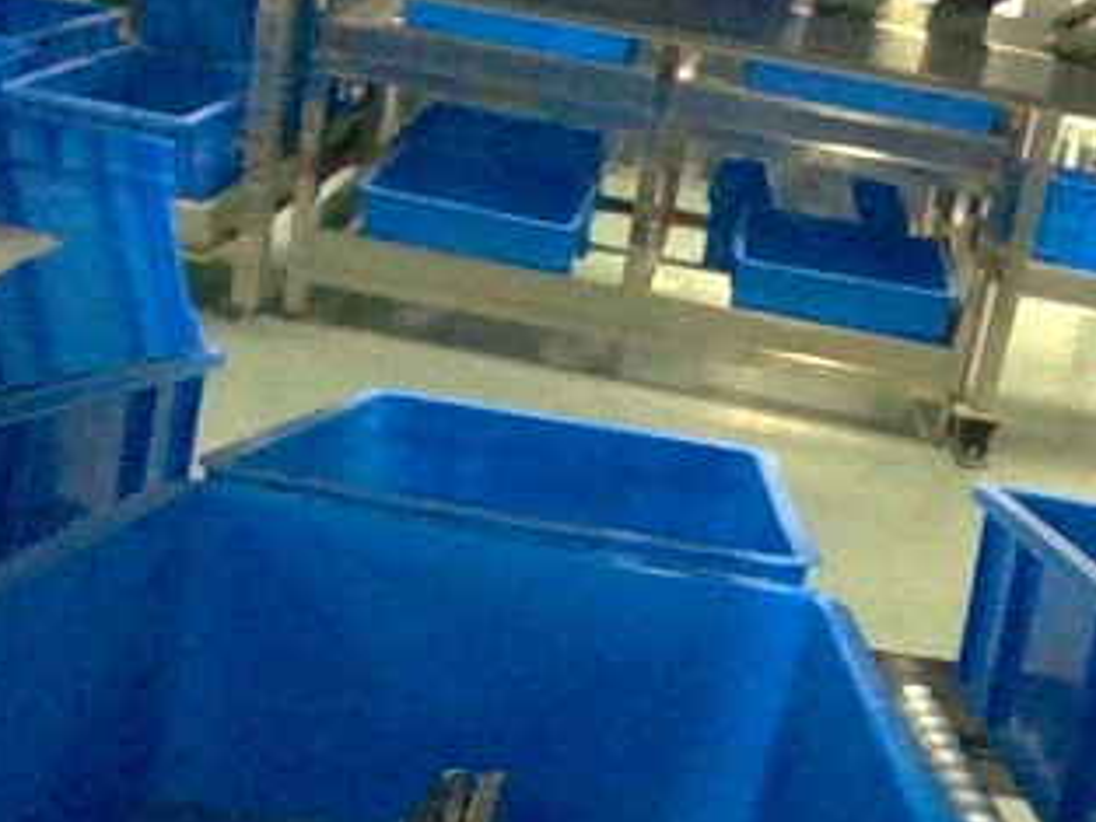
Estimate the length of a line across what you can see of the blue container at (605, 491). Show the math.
Physical size ≈ 31.8 cm
Edges: (259, 433), (801, 524)
Apparent size = √((801 - 259)² + (524 - 433)²) = 550 px
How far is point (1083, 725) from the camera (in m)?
0.798
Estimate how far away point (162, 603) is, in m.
0.628
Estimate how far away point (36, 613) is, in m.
0.489
